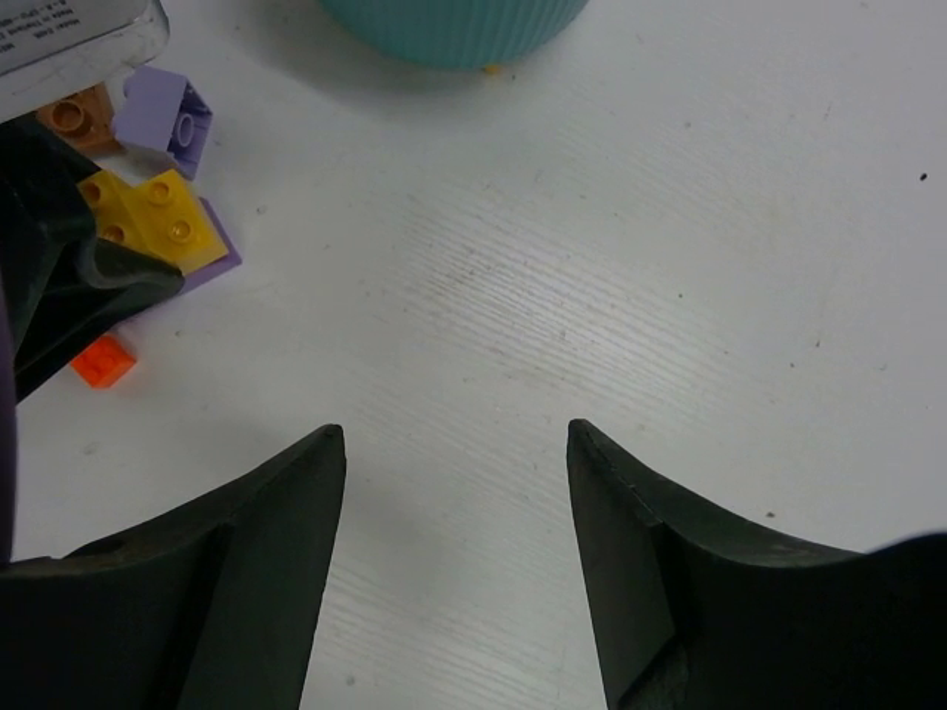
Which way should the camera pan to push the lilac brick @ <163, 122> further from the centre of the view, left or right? right
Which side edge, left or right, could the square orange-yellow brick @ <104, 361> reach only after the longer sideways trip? right
